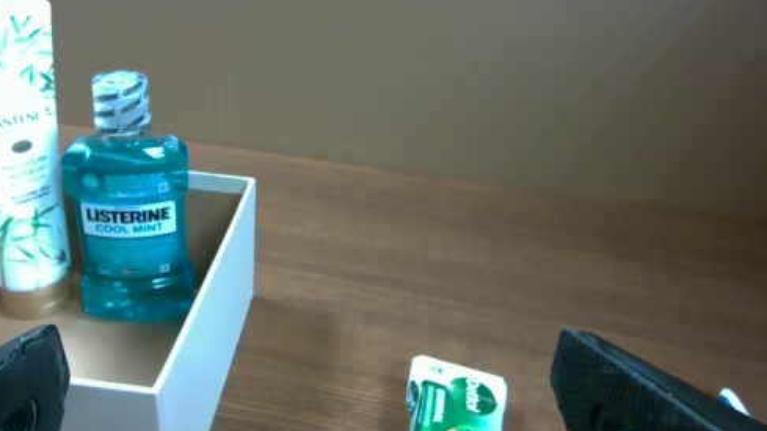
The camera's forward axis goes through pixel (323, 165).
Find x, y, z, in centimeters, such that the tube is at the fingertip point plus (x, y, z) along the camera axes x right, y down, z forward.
(-18.6, -4.8, 20.8)
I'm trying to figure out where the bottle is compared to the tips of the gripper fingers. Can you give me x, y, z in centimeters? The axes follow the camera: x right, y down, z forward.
(-12.0, -0.2, 22.5)
